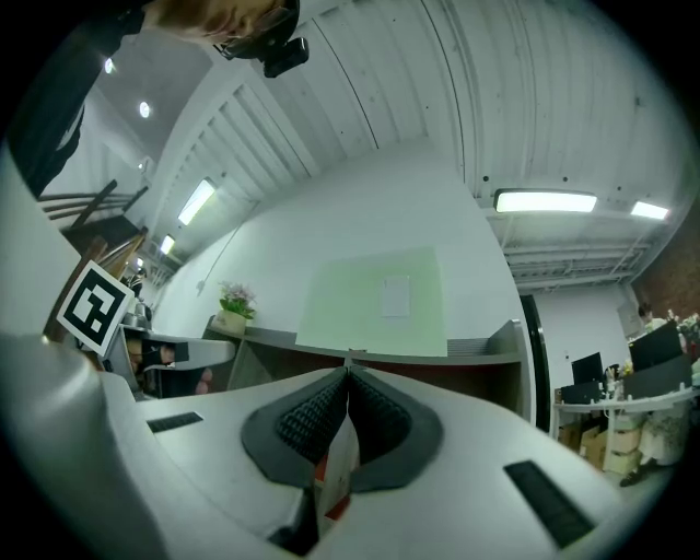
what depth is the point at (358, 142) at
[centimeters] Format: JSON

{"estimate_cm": 130.8}

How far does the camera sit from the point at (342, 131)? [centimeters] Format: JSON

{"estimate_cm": 123.2}

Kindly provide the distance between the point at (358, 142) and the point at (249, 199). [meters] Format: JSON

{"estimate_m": 1.586}

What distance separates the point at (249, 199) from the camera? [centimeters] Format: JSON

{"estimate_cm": 192.4}

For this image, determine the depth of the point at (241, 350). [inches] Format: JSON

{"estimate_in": 14.3}

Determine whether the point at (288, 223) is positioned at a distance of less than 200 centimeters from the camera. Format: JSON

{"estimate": true}

